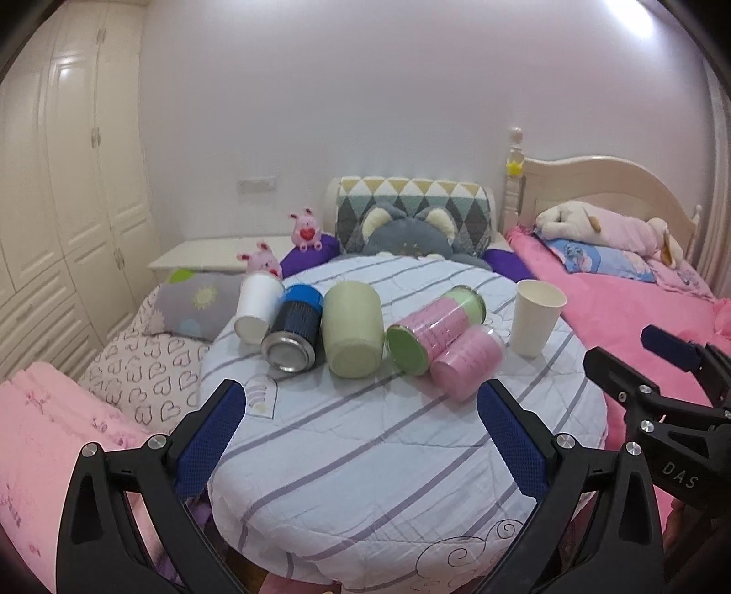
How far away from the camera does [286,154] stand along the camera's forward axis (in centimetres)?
122.0

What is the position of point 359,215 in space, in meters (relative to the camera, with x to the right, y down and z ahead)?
(0.001, -0.352, 1.121)

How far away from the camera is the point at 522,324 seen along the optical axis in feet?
1.010

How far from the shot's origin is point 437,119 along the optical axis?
3.353 ft

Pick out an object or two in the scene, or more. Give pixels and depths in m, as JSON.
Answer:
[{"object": "pale green cup", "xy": [353, 334], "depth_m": 0.291}, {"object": "round striped table", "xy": [365, 456], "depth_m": 0.227}, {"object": "blue can", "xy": [291, 331], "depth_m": 0.298}, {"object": "pink jar", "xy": [466, 363], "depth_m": 0.258}, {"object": "white paper cup", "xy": [256, 308], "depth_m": 0.344}, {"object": "cream paper cup", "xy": [535, 317], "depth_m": 0.289}]

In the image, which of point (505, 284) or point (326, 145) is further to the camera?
point (326, 145)

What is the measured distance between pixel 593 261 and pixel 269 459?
4.089ft

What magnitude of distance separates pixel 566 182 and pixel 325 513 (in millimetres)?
1518

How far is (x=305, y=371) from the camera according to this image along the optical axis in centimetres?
32.1

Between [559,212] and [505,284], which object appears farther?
[559,212]

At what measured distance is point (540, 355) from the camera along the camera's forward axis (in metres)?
0.320

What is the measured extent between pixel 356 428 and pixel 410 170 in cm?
120.0

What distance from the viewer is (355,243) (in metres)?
1.100

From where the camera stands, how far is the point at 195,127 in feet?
3.829

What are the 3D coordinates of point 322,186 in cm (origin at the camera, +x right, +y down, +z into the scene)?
(-17.8, -56.2, 128.9)

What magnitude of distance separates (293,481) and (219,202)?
1.600 meters

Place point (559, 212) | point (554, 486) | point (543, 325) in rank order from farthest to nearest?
point (559, 212) → point (543, 325) → point (554, 486)

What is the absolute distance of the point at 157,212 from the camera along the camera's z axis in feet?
4.922
